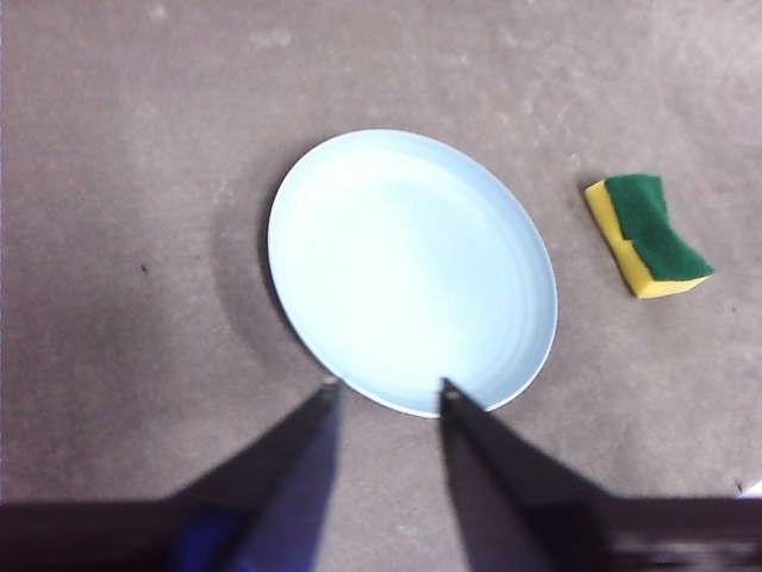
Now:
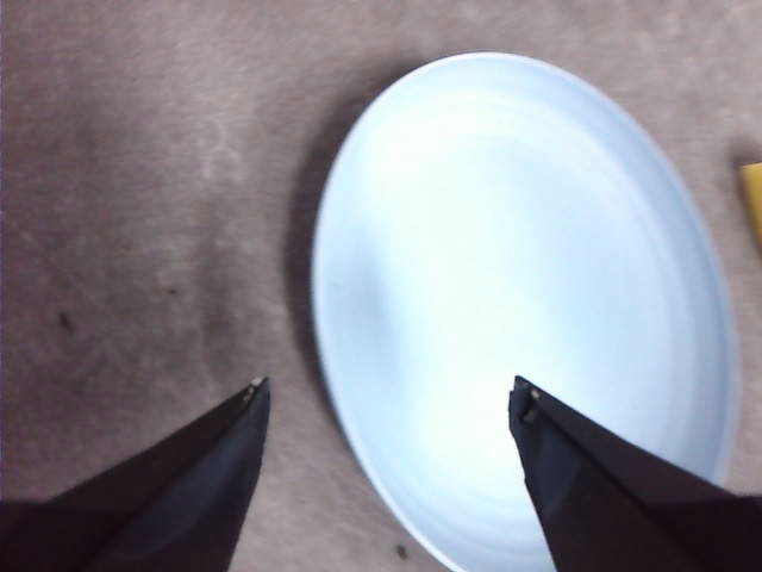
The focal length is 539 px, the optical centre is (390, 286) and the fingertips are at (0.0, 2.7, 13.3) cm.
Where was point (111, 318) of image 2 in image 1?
[167, 268]
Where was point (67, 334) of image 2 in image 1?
[145, 274]
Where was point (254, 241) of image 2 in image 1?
[241, 234]
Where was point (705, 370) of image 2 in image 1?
[542, 311]
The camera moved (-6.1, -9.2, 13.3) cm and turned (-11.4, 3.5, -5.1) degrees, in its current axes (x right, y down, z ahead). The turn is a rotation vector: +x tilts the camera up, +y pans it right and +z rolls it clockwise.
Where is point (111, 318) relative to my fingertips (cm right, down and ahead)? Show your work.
In image 1: (167, 268)
Lens distortion: small
With the camera's turn undone = (167, 268) rotated by (11.4, -3.5, 5.1) degrees = (127, 134)
Parallax in y = 134 - 318 = -184 px
Pixels from centre = 134 - 286 = -152 px
Depth = (focal length * move down - pixels from centre * move ahead) / parallax = (539 * (-9.2) - (-152) * 13.3) / (-184) = (-4958.8 - (-2021.6)) / (-184) = -2937.2 / (-184) = 16.0 cm
Right of the camera = (x - centre x) * depth / focal length = (111 - 390) * 16.0 / 539 = -8.3 cm
Down from the camera = (y - centre y) * depth / focal length = (318 - 286) * 16.0 / 539 = 0.9 cm
Offset = (right, down, depth) - fingertips = (-8.3, 0.9, 16.0) - (0.0, 2.7, 13.3) = (-8.3, -1.8, 2.7) cm
Would closing now pinch that exact spot? no
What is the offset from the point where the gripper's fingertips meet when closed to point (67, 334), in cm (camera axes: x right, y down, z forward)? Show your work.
In image 1: (145, 274)
Lens distortion: small
With the camera's turn undone = (145, 274) rotated by (11.4, -3.5, 5.1) degrees = (103, 138)
Parallax in y = 138 - 334 = -196 px
Pixels from centre = 138 - 286 = -148 px
Depth = (focal length * move down - pixels from centre * move ahead) / parallax = (539 * (-9.2) - (-148) * 13.3) / (-196) = (-4958.8 - (-1968.4)) / (-196) = -2990.4 / (-196) = 15.3 cm
Right of the camera = (x - centre x) * depth / focal length = (67 - 390) * 15.3 / 539 = -9.2 cm
Down from the camera = (y - centre y) * depth / focal length = (334 - 286) * 15.3 / 539 = 1.4 cm
Offset = (right, down, depth) - fingertips = (-9.2, 1.4, 15.3) - (0.0, 2.7, 13.3) = (-9.2, -1.3, 2.0) cm
Would closing now pinch that exact spot? no
